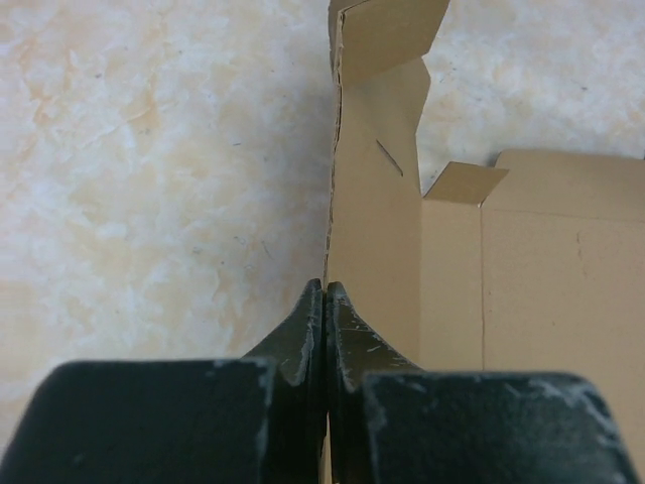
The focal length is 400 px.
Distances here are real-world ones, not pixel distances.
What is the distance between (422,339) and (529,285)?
11.2 cm

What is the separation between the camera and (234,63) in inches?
15.00

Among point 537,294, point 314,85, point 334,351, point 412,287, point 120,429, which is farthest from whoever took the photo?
point 314,85

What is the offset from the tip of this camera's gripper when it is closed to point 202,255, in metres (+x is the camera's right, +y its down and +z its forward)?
(-0.111, -0.008, 0.196)

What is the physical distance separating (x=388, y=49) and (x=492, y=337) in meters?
0.256

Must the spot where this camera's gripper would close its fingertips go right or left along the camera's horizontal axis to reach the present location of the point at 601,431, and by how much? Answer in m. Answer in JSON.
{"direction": "right", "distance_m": 0.021}

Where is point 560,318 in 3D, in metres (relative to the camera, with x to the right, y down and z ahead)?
(0.208, 0.067, 0.348)

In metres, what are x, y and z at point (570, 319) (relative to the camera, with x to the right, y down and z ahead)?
(0.217, 0.068, 0.348)

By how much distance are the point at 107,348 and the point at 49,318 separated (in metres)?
0.055

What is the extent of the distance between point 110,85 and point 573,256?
0.462 metres

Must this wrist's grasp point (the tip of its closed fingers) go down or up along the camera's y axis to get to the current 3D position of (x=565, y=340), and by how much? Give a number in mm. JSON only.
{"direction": "down", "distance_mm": 67}

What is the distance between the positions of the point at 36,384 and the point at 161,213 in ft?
0.557

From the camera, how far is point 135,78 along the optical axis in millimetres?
370

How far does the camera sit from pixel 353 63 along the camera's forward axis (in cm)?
19.3

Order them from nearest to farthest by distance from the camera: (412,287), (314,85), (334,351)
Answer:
(334,351) → (412,287) → (314,85)

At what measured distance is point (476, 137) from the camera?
389 millimetres

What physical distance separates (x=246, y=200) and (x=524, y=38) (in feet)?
1.118

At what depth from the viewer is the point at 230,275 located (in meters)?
0.344

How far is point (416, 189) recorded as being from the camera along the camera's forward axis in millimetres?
344

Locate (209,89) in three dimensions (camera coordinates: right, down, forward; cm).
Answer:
(-11.3, -14.6, 37.4)

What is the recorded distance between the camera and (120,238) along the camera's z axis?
342 mm

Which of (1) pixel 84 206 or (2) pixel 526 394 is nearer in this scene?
(2) pixel 526 394

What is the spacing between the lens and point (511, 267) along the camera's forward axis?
355 mm

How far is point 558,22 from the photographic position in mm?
424

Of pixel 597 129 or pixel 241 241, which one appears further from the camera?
pixel 597 129

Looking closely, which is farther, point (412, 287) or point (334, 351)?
point (412, 287)

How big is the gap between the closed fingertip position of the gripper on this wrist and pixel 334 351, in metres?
0.062
